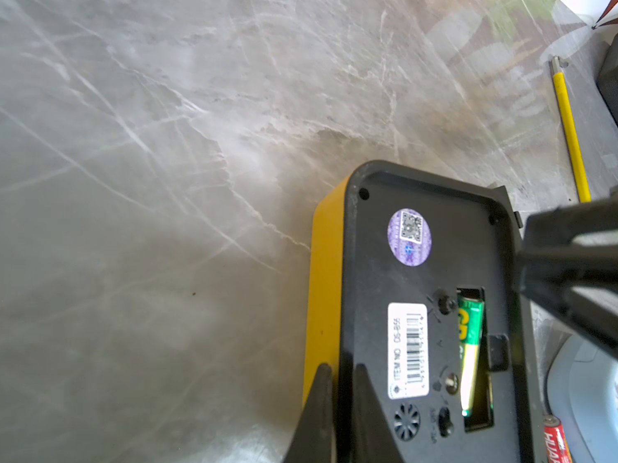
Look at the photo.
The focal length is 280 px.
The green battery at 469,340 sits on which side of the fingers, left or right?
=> Right.
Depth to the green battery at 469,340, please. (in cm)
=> 12.4 cm.
